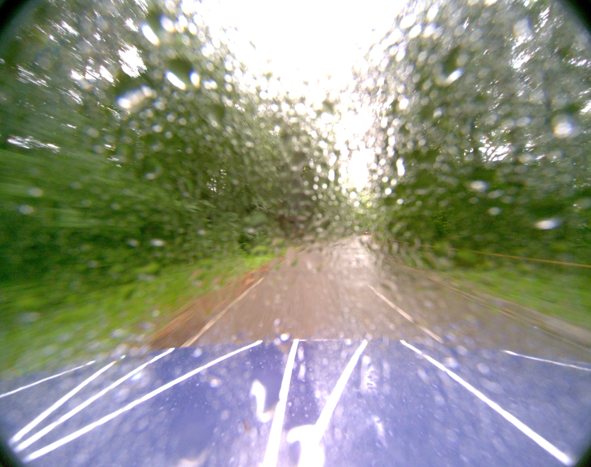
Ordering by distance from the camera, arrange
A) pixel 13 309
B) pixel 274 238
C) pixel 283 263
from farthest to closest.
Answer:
1. pixel 274 238
2. pixel 283 263
3. pixel 13 309

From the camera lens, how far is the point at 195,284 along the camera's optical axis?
5.28 m

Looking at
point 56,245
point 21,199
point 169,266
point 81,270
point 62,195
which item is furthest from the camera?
point 169,266

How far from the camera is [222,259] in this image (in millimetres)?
11424

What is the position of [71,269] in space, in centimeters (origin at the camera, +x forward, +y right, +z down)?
(459, -499, 75)

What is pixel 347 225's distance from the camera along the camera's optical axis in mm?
72805

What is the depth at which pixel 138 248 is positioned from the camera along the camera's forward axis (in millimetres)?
6836

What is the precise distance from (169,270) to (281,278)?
14.5 ft

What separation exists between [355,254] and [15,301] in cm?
1420

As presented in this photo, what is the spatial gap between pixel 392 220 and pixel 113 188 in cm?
2640

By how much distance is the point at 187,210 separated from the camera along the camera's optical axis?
22.1 ft

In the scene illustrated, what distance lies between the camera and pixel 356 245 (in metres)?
22.0

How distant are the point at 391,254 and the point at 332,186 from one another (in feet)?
124

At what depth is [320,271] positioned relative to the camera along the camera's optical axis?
8578 mm

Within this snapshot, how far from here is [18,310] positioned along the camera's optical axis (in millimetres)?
4041

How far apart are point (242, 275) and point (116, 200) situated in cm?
441

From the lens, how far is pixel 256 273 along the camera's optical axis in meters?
8.78

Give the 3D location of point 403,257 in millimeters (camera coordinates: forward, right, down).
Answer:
(12611, 6497, 1330)

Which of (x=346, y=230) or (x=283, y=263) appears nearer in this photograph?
(x=283, y=263)

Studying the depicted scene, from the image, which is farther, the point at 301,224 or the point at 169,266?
the point at 301,224

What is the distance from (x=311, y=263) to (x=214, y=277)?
18.2ft

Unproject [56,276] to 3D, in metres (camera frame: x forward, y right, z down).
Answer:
(4.41, -5.11, 0.87)

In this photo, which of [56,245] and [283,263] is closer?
[56,245]
